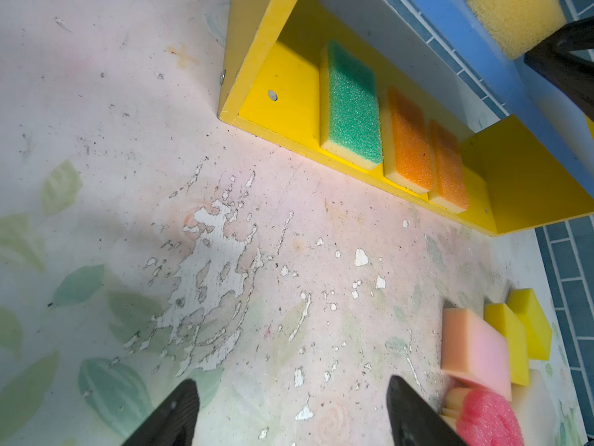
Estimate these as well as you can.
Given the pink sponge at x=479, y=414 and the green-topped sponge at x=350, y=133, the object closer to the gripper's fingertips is the green-topped sponge.
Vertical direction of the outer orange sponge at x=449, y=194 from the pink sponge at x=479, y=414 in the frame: up
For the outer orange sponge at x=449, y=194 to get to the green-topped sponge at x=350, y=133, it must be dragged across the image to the left.
